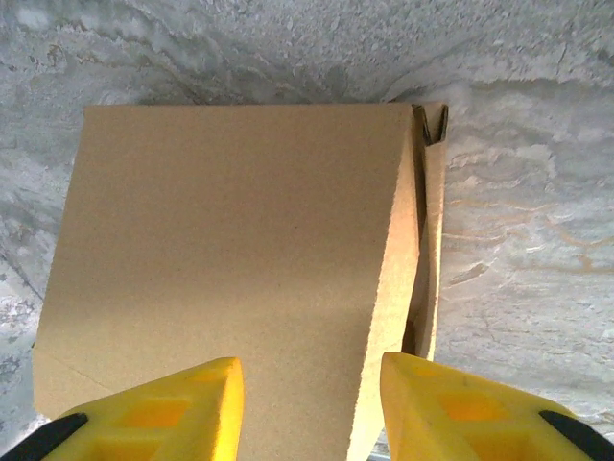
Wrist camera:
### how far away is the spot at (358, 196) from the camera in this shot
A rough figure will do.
Around 5 inches.

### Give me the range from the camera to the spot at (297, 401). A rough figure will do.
Around 5 inches.

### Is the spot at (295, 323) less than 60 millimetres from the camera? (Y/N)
N.

